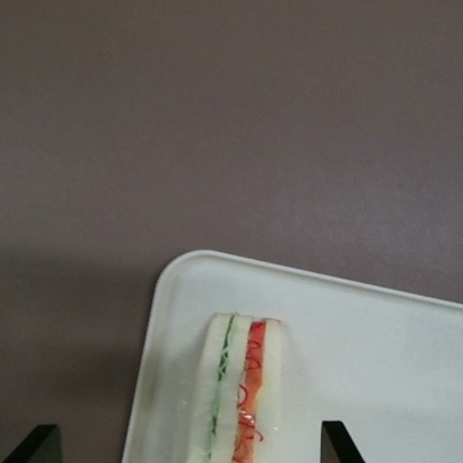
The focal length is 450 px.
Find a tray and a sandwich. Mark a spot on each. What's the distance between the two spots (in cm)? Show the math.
Tray: pixel (436, 391), depth ≈ 32.8 cm
Sandwich: pixel (228, 441), depth ≈ 26.0 cm
Offset across the image ≈ 15.0 cm
Depth offset = 32.8 − 26.0 = 6.8 cm
Total distance = √(offset across the image² + depth offset²) = √(15.0² + 6.8²) = 16.5 cm
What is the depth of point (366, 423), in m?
0.327
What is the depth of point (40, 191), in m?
0.306
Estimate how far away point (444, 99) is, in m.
0.315
